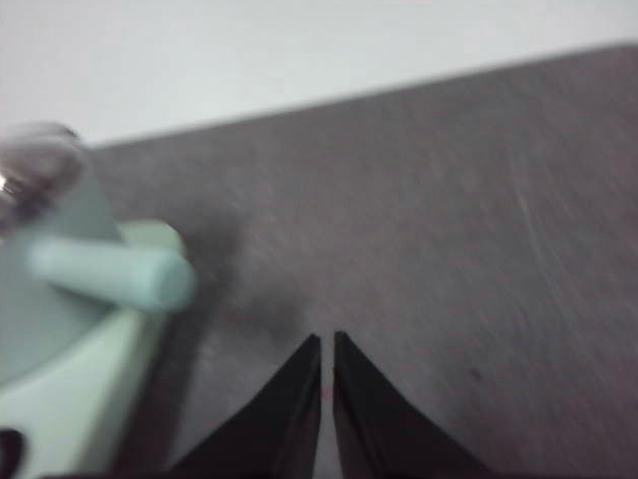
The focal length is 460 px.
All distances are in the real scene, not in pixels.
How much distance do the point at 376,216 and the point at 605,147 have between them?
0.752 feet

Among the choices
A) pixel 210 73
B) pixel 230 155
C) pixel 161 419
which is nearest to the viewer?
pixel 161 419

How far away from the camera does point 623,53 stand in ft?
2.001

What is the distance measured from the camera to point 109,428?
236 millimetres

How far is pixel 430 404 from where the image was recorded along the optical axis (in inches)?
10.16

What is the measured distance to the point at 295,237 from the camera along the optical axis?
1.373 ft

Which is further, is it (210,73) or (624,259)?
(210,73)

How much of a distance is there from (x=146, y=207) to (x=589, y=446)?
0.465m

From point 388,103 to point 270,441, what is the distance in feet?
2.001

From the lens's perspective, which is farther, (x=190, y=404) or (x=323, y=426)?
(x=190, y=404)

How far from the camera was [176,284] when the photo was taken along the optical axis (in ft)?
0.716

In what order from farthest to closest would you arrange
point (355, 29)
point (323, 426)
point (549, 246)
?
point (355, 29), point (549, 246), point (323, 426)

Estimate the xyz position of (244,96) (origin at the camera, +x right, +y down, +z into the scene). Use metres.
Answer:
(-0.114, -0.218, 0.702)

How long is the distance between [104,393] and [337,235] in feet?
0.740

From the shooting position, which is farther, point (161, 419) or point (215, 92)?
point (215, 92)

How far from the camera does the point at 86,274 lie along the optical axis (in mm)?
224

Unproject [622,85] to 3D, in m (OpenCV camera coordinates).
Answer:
(0.353, -0.180, 0.531)

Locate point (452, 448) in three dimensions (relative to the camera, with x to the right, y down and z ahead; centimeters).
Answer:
(2.1, 3.3, 7.2)

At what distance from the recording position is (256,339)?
325 millimetres

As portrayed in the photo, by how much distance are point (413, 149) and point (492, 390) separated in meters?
0.312

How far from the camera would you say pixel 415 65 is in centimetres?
66.7

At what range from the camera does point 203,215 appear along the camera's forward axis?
48.3 cm

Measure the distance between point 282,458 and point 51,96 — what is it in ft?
2.589
